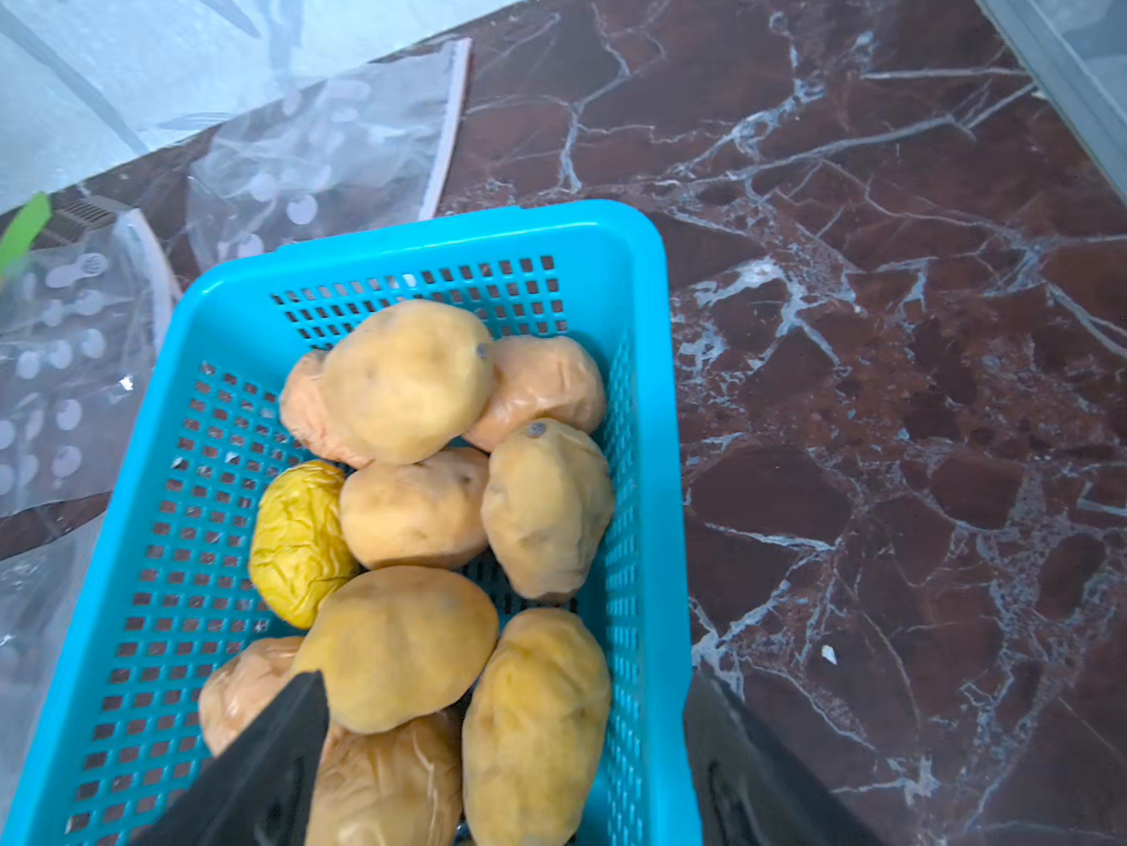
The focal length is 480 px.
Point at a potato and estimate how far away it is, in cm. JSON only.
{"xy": [543, 694], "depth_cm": 19.2}
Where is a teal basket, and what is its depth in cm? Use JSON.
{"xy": [562, 268], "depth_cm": 24.1}
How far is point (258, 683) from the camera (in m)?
0.23
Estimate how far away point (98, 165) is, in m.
0.59
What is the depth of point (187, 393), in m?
0.26
